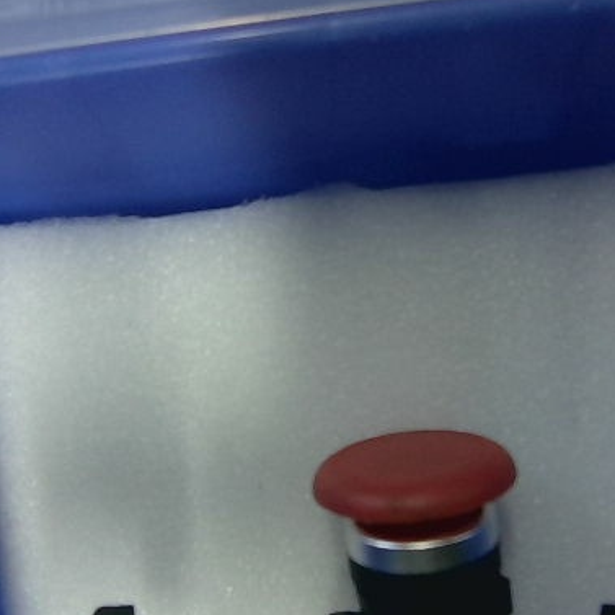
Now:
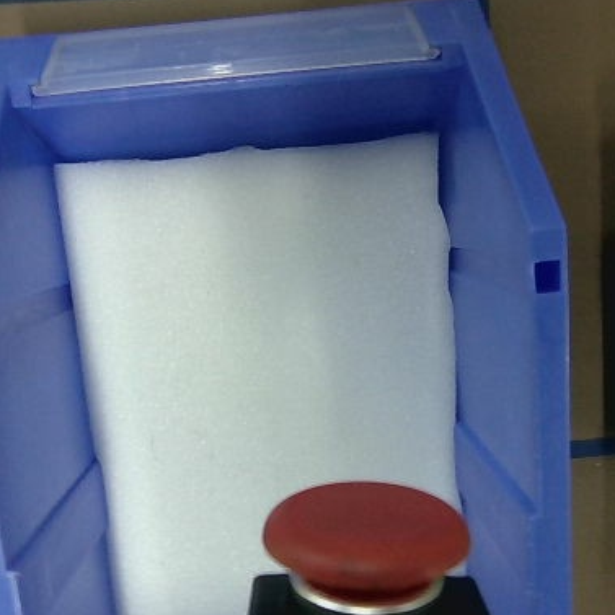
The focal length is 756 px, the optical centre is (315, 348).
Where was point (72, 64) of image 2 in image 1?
out of view
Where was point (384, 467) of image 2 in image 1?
out of view
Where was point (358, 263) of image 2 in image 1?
[577, 419]
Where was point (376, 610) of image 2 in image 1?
moved
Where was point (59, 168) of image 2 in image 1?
out of view
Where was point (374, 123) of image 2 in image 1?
out of view
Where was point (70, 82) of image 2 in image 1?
out of view
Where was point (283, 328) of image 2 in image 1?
hidden
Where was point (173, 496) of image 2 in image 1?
out of view
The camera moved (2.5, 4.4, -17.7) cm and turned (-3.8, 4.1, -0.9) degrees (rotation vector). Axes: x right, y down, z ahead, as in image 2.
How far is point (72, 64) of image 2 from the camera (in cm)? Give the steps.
Match in image 1: out of view, so can't triangulate
Estimated depth ≈ 30.0 cm
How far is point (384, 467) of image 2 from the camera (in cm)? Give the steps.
Match in image 1: out of view, so can't triangulate
Estimated depth ≈ 36.0 cm
